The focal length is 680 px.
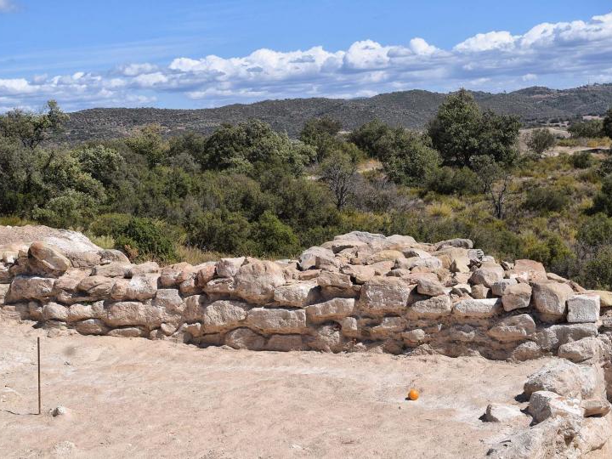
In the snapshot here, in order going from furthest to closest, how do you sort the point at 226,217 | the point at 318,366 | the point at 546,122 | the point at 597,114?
the point at 597,114, the point at 546,122, the point at 226,217, the point at 318,366

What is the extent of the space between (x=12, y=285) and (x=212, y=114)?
5971 cm

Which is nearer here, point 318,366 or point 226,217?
point 318,366

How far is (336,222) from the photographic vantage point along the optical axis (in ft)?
59.4

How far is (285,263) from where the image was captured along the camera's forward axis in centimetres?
808

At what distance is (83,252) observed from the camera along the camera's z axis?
8256 mm

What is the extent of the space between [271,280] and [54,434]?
267 centimetres

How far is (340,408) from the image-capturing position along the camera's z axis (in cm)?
580

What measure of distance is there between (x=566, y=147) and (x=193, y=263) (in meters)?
29.0

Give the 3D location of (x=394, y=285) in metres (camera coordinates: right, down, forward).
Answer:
(0.89, 0.56, 6.78)

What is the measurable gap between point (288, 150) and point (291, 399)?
22.4 m

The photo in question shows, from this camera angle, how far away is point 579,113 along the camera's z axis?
3071 inches

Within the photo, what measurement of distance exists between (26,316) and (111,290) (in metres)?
1.19

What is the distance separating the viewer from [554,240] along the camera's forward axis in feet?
47.1

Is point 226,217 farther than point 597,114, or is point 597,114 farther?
point 597,114

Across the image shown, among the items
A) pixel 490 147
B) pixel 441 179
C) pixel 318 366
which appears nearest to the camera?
pixel 318 366

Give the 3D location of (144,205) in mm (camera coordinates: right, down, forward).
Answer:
(-4464, -671, 18675)

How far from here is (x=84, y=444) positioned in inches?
203

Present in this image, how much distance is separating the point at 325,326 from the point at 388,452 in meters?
2.32

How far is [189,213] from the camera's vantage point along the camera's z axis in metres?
17.8

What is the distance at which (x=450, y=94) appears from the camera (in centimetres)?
3351

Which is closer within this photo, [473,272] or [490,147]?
[473,272]

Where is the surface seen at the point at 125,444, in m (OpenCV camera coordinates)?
(-1.39, 1.65, 5.17)
